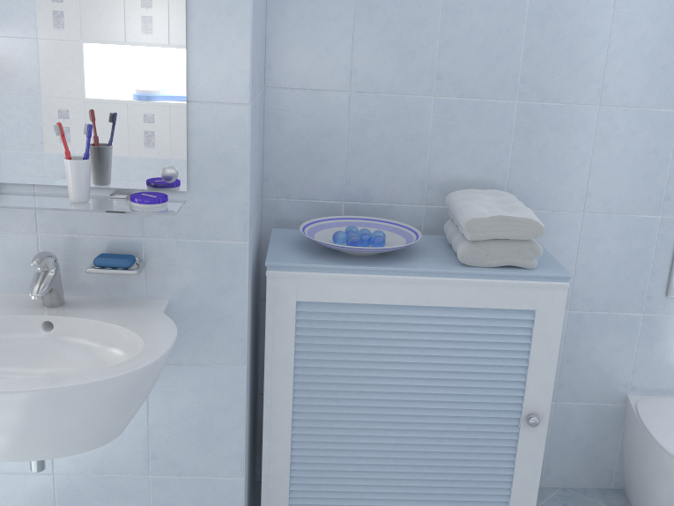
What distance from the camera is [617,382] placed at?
8.62 ft

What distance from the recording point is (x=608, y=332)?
2.57 metres

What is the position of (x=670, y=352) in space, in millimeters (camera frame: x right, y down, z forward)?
(1124, 334, 2602)

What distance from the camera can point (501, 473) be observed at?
2247mm

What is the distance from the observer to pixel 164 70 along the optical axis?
1.81 meters

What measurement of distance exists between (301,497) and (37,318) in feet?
3.01

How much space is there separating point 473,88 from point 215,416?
3.96ft

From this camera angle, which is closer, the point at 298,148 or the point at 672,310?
the point at 298,148

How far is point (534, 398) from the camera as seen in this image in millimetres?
2180

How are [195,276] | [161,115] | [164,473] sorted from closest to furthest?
[161,115] < [195,276] < [164,473]

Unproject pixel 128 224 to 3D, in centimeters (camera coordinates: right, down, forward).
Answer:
(-51, -7, 191)

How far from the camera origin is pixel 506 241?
81.5 inches

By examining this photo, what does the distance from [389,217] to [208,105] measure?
80cm

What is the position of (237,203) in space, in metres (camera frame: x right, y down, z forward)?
(-0.24, -0.12, 1.90)

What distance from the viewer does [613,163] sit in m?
2.41

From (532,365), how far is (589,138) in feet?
2.43

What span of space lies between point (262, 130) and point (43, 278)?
2.56 feet

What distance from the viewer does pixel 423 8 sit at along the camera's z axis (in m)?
2.27

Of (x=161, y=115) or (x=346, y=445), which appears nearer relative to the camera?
(x=161, y=115)

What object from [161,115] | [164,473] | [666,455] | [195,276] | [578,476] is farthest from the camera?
[578,476]

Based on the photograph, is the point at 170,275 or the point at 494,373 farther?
the point at 494,373

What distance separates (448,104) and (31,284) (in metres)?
1.28

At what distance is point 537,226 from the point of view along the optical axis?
6.71 ft
